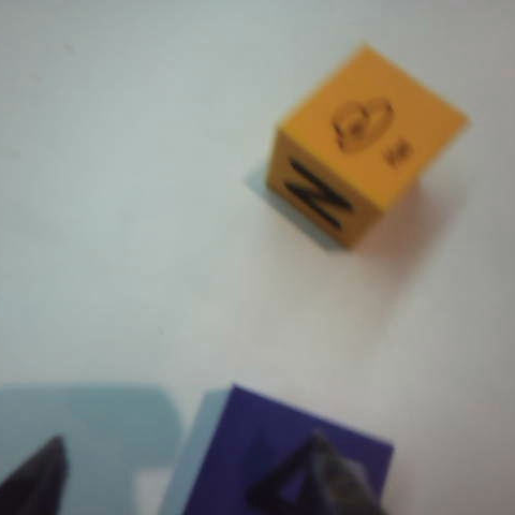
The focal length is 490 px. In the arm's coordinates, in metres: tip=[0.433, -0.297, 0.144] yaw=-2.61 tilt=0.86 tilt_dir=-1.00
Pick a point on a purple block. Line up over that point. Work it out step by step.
Purple block: pixel (261, 429)
Going straight down, the gripper lands at: (208, 448)
Error right in the picture ≈ 0.015 m
Error up in the picture ≈ 0.005 m
Picture right, in the arm's axes = (cos(yaw), sin(yaw)) = (cos(-2.61), sin(-2.61)) = (-0.862, -0.507)
Picture up, in the arm's axes = (-sin(yaw), cos(yaw)) = (0.507, -0.862)
Move = error right · picture right + error up · picture up = 0.015 · (-0.862, -0.507) + 0.005 · (0.507, -0.862) = (-0.010, -0.012) m
New position = tip + move = (0.433, -0.297) + (-0.010, -0.012) = (0.423, -0.309) m
Distance to move = √((-0.010)² + (-0.012)²) = 0.016 m
Lined up already (within 0.02 m)? 0.016 < 0.02, so yes
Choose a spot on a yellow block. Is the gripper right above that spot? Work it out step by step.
Yellow block: pixel (358, 142)
Going straight down, the gripper lands at: (208, 448)
Error right in the picture ≈ 0.048 m
Error up in the picture ≈ 0.102 m
Picture right, in the arm's axes = (cos(yaw), sin(yaw)) = (cos(-2.61), sin(-2.61)) = (-0.862, -0.507)
Picture up, in the arm's axes = (-sin(yaw), cos(yaw)) = (0.507, -0.862)
Move = error right · picture right + error up · picture up = 0.048 · (-0.862, -0.507) + 0.102 · (0.507, -0.862) = (0.010, -0.112) m
New position = tip + move = (0.433, -0.297) + (0.010, -0.112) = (0.443, -0.409) m
Distance to move = √(0.010² + (-0.112)²) = 0.112 m
Lined up (within 0.02 m)? 0.112 ≥ 0.02, so no
